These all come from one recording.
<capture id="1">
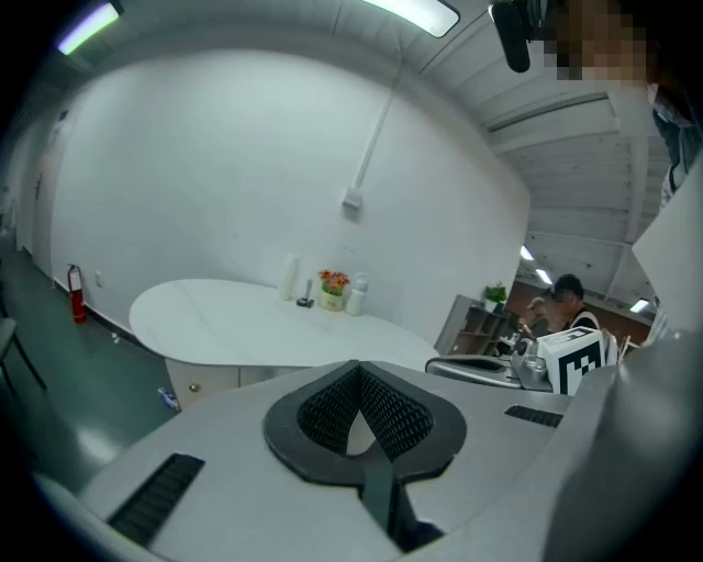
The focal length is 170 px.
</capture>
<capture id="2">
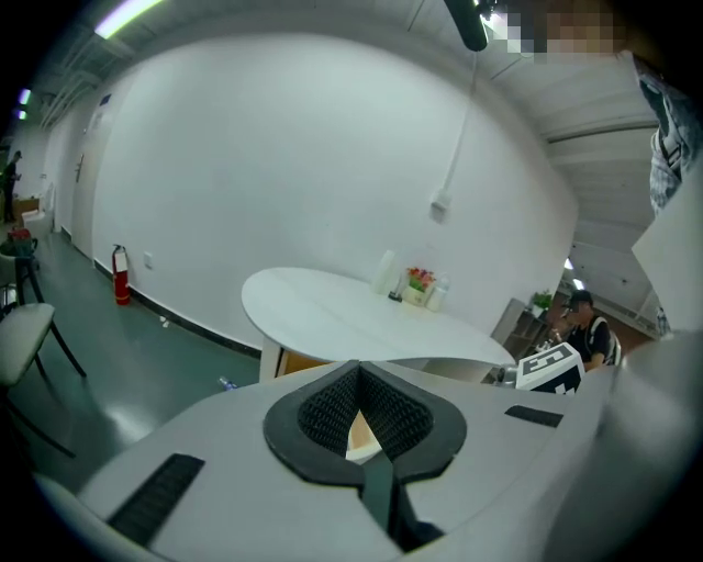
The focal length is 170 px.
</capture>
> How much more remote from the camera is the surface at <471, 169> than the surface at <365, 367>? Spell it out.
sixty-five centimetres
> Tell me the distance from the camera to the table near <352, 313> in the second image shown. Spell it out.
fifty-one centimetres
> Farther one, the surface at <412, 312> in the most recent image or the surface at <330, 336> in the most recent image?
the surface at <412, 312> in the most recent image
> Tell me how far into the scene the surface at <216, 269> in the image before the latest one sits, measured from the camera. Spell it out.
seventy-one centimetres
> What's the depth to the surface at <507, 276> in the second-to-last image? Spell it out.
one hundred thirty-four centimetres
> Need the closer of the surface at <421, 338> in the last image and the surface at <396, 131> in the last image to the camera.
the surface at <421, 338> in the last image
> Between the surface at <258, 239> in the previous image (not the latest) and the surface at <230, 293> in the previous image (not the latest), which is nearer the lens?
the surface at <230, 293> in the previous image (not the latest)
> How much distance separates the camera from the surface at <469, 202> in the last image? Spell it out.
eighty-one centimetres
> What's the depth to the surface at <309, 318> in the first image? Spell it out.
sixty-five centimetres
